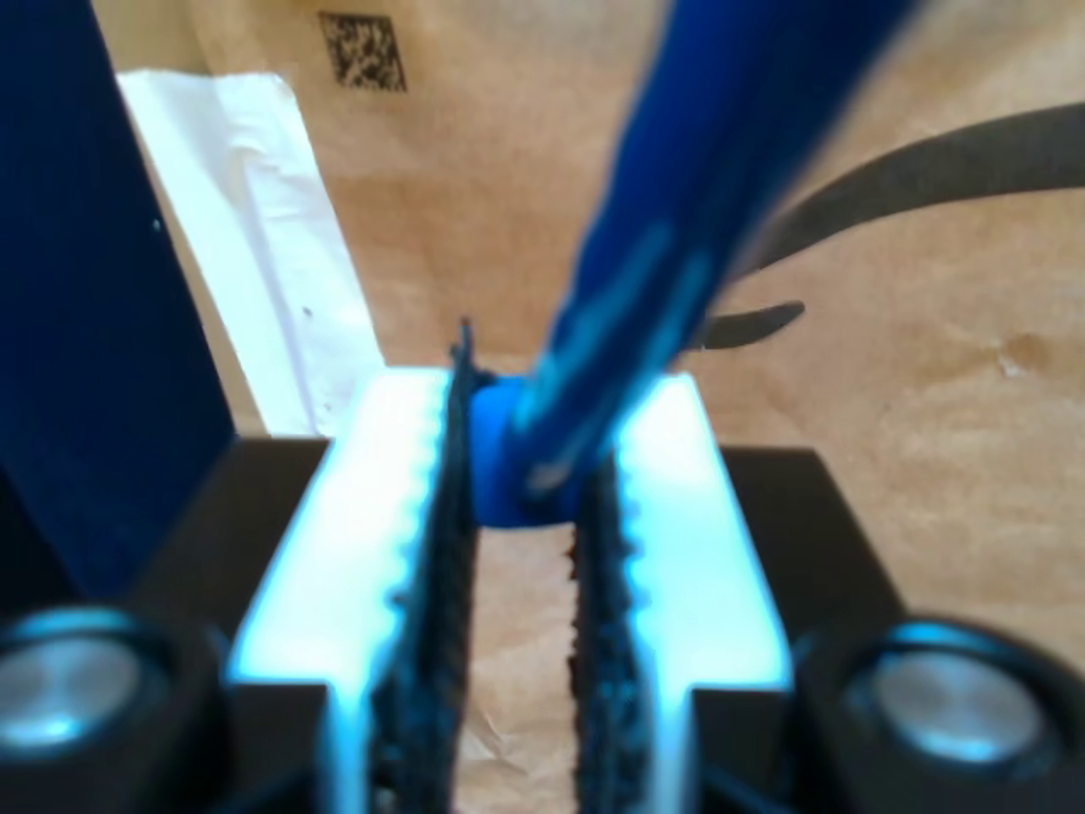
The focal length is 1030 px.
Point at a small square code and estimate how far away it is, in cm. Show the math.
Position in the image: (365, 48)
Endpoints: (328, 52), (399, 52)
Size in pixels = 399 − 328 = 71 px
Actual size ≈ 1.8 cm
Depth = focal length × actual size ÷ size in pixels = 1030 × 1.8 ÷ 71 = 26.1 cm
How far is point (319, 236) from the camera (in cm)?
29.5
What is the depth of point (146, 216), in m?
0.301
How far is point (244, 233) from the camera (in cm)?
29.9
